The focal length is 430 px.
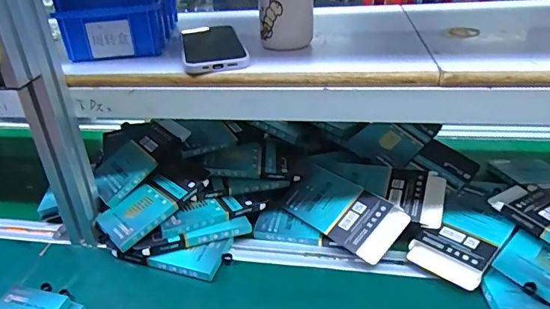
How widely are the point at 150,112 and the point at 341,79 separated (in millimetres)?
227

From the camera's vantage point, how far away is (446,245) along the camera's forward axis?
533mm

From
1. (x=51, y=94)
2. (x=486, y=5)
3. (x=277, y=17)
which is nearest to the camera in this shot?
(x=51, y=94)

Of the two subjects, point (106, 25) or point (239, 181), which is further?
point (239, 181)

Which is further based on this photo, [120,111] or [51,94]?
[120,111]

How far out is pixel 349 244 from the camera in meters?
0.533

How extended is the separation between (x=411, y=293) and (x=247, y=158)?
27.2cm

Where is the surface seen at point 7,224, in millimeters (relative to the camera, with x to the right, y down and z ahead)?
(-408, 106, 606)

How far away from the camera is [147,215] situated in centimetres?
54.4

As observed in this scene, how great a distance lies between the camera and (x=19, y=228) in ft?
1.981

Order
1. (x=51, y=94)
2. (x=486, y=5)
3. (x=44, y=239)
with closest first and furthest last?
(x=51, y=94) < (x=44, y=239) < (x=486, y=5)

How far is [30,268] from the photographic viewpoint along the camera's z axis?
0.526 m

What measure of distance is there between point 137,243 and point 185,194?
3.47 inches

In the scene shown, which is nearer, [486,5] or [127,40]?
[127,40]

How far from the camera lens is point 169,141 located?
23.52 inches

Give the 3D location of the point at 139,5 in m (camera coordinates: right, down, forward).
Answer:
(-0.157, -0.172, 0.487)

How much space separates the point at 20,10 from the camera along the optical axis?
405 millimetres

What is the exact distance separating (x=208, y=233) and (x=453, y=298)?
290 millimetres

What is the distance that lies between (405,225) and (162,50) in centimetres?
36.5

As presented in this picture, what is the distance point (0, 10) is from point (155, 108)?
0.188 metres

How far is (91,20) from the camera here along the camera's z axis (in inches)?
19.73

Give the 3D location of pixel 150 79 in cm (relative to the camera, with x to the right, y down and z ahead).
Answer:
(-14.3, -8.5, 48.0)

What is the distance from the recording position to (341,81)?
1.519 feet
